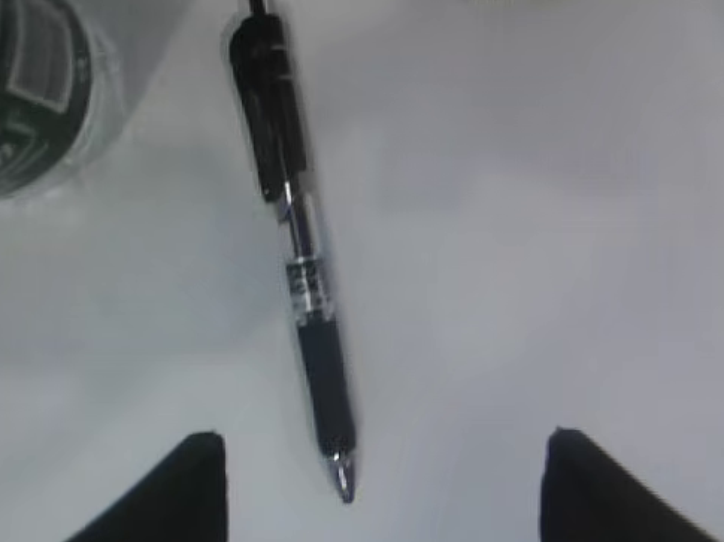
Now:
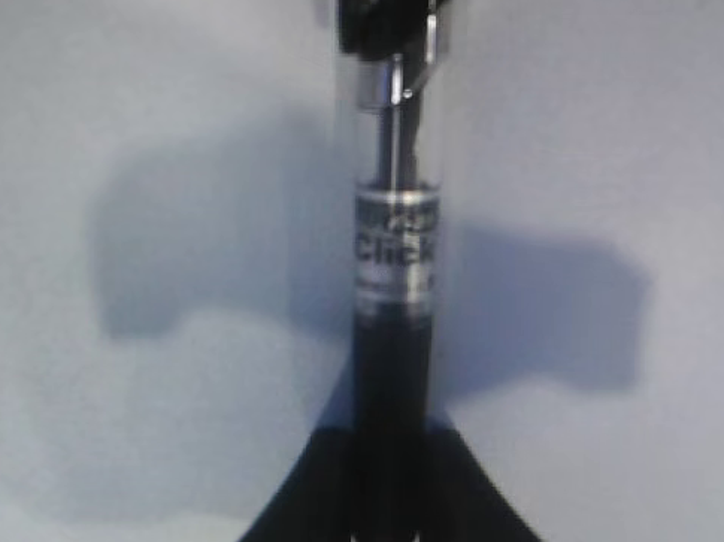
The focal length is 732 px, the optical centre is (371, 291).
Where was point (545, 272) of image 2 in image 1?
[464, 268]
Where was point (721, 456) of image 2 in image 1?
[578, 362]
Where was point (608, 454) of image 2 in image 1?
[516, 367]
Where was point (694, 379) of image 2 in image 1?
[552, 319]
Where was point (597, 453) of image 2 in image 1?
[510, 367]
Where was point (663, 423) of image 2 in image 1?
[542, 345]
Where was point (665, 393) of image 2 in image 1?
[538, 328]
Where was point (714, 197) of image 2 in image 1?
[538, 222]
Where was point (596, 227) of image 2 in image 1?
[484, 242]
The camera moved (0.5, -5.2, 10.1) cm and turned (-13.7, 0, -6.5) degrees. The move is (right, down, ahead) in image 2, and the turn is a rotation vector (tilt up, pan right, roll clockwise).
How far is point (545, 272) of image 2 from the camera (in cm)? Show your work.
Match in image 1: (464, 268)
Lens distortion: small
With the camera's turn undone = (464, 268) rotated by (13.7, 0, 6.5) degrees = (480, 100)
Shift in y = 100 − 272 = -172 px
Pixels from centre = 100 − 291 = -191 px
Depth = (focal length × move down − pixels from centre × move ahead) ÷ shift = (732 × (-5.2) − (-191) × 10.1) ÷ (-172) = (-3806.4 − (-1929.1)) ÷ (-172) = -1877.3 ÷ (-172) = 10.9 cm
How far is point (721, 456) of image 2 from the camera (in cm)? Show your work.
Match in image 1: (578, 362)
Lens distortion: small
With the camera's turn undone = (578, 362) rotated by (13.7, 0, 6.5) degrees = (579, 210)
Shift in y = 210 − 456 = -246 px
Pixels from centre = 210 − 291 = -81 px
Depth = (focal length × move down − pixels from centre × move ahead) ÷ shift = (732 × (-5.2) − (-81) × 10.1) ÷ (-246) = (-3806.4 − (-818.1)) ÷ (-246) = -2988.3 ÷ (-246) = 12.1 cm
